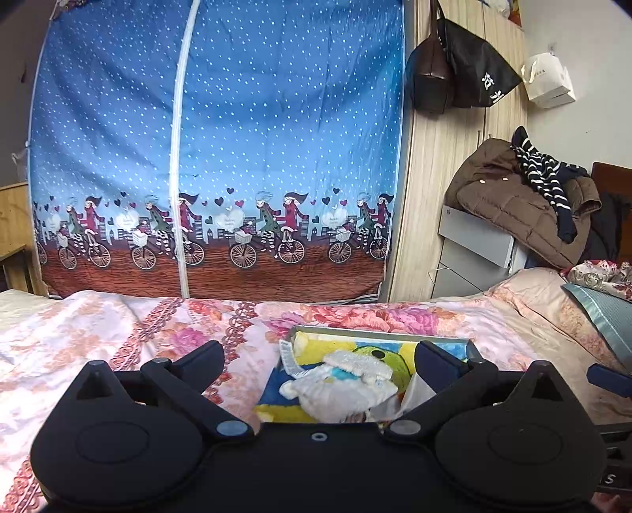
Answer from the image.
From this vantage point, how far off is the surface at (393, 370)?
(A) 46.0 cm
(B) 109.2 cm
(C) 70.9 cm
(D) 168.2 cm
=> A
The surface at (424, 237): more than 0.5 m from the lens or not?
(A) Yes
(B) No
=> A
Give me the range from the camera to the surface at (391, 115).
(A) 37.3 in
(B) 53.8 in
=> A
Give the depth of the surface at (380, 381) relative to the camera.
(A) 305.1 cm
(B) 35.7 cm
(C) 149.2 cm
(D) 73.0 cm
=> B
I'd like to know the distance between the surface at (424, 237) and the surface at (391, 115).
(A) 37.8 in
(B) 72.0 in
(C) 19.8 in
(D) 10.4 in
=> C
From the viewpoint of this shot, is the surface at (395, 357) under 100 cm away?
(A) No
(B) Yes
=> B
